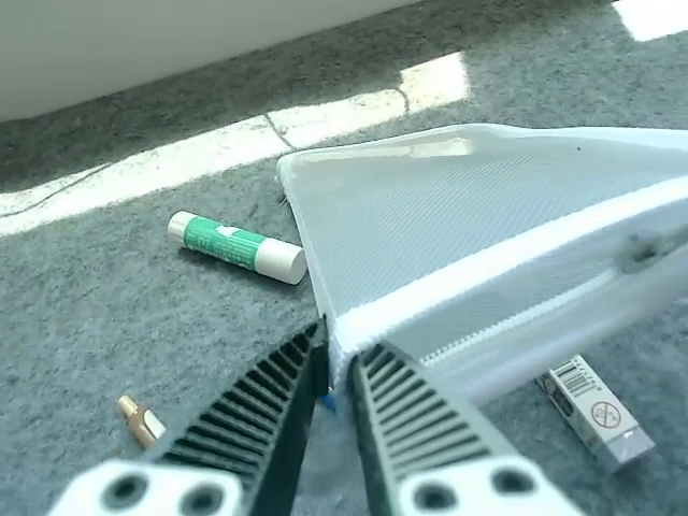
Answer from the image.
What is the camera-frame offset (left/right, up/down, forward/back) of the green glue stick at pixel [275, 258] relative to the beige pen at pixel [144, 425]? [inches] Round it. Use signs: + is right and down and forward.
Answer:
2, -3, 2
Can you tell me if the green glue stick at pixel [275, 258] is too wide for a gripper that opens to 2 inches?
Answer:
No.
